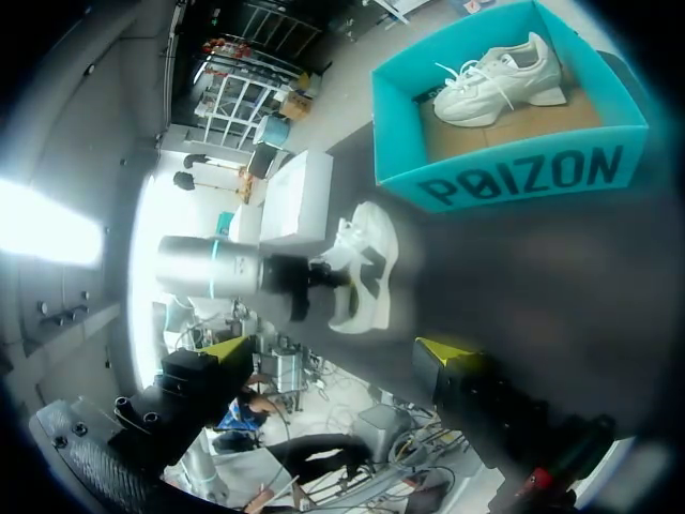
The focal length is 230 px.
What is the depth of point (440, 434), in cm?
80.3
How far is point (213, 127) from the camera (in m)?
3.834
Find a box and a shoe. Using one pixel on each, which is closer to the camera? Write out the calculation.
Box: at (295, 107), depth ≈ 269.3 cm
Shoe: at (365, 251), depth ≈ 45.7 cm
Depths: 45.7 < 269.3
Closer: shoe
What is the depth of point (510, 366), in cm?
24.3
